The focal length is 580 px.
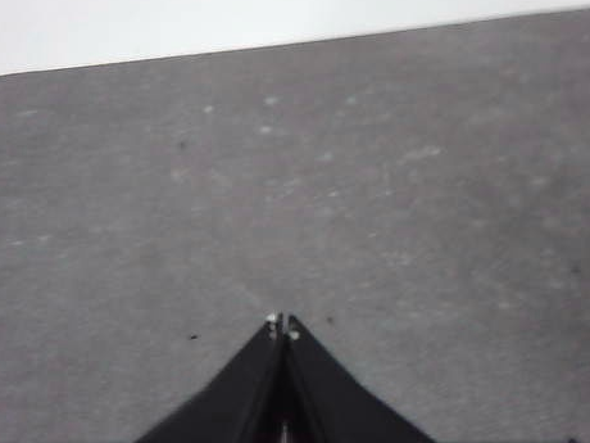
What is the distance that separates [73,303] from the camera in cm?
33.6

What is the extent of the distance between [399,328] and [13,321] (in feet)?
0.701

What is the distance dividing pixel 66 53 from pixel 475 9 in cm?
52.1

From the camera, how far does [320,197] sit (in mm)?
427

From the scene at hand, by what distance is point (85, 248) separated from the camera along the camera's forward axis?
384 mm

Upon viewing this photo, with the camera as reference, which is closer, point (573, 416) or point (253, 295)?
point (573, 416)

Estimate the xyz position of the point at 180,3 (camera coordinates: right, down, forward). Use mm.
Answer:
(-138, -262, 698)

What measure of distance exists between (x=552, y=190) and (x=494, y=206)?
0.049 meters

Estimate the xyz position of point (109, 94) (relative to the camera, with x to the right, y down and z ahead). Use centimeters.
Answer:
(-20.2, -13.9, 63.2)

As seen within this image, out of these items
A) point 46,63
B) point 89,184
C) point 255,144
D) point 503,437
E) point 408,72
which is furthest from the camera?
point 46,63

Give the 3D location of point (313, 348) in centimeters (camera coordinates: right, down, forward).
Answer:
(0.4, 2.5, 11.3)

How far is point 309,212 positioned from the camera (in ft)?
1.340

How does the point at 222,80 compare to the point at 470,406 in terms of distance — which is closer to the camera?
the point at 470,406

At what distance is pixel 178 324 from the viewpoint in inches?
12.50

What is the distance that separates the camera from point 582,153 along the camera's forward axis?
464 millimetres

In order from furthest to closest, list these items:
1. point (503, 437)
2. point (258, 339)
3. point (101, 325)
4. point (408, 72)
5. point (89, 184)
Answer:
point (408, 72) > point (89, 184) > point (101, 325) > point (503, 437) > point (258, 339)

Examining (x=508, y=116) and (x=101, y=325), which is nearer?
(x=101, y=325)

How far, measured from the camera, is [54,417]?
0.269 m

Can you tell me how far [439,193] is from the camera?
1.386ft

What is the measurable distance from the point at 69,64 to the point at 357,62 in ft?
1.154

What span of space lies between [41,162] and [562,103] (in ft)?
1.549

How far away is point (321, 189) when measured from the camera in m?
0.436

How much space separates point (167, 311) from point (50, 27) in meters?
0.508
